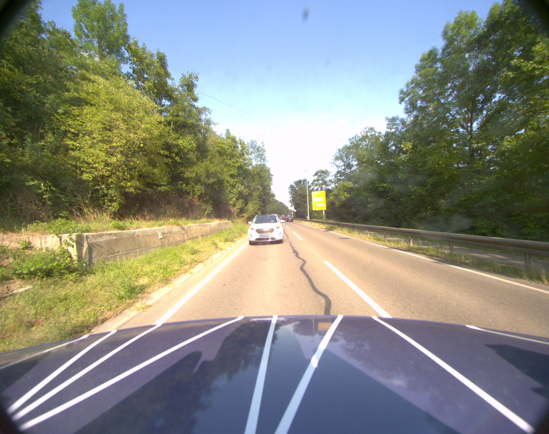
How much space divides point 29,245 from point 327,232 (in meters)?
16.2

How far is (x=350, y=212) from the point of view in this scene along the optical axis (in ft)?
85.0

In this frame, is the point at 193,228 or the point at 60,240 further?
the point at 193,228

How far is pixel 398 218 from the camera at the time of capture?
52.4ft

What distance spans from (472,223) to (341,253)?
6.65 m

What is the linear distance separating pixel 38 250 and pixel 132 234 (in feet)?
8.01

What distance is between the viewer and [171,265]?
253 inches

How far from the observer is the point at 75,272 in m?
4.62

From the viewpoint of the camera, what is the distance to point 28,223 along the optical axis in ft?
18.1

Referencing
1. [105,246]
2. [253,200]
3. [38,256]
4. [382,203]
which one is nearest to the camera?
[38,256]

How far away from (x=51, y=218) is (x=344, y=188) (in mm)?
26728

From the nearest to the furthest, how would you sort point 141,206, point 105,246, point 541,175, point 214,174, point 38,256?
point 38,256, point 105,246, point 541,175, point 141,206, point 214,174

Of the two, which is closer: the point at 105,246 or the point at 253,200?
the point at 105,246

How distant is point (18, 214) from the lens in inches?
214

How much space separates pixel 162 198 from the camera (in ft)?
40.0

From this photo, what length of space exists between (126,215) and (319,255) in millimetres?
9127

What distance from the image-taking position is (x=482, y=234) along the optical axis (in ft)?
28.4

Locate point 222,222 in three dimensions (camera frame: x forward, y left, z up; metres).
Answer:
(18.22, 4.99, -0.30)

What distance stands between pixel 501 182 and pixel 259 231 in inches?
400

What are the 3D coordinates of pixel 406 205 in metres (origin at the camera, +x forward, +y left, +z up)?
(13.65, -9.25, 1.00)

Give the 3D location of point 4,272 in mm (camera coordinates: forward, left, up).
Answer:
(3539, 4974, -984)

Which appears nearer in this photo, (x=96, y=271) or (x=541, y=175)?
(x=96, y=271)

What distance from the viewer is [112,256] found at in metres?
5.67
